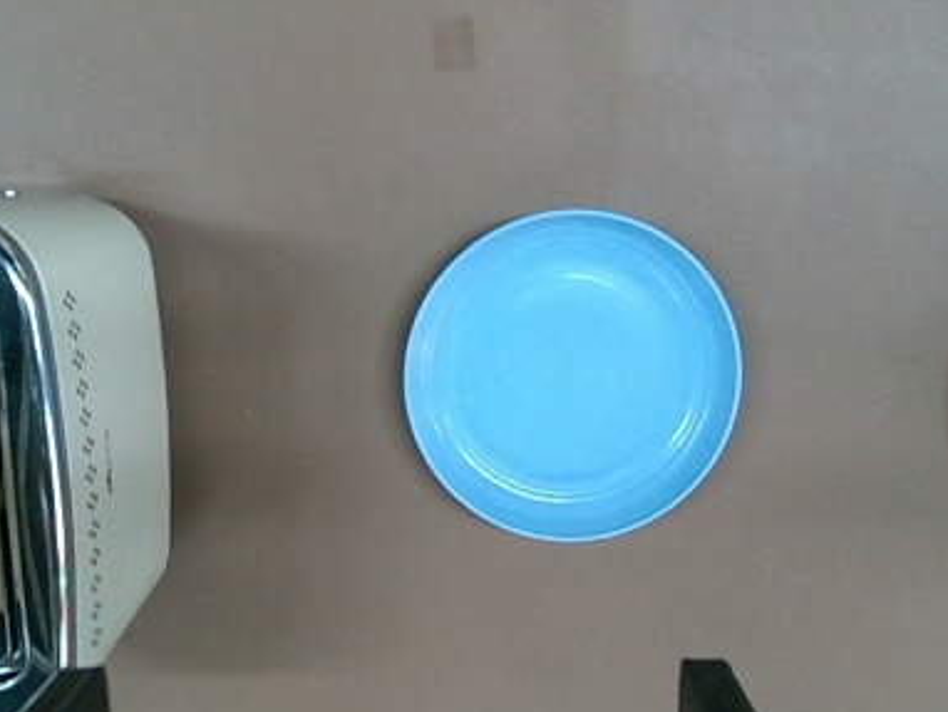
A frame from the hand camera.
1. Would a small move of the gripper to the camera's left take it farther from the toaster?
no
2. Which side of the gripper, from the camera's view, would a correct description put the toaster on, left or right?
left
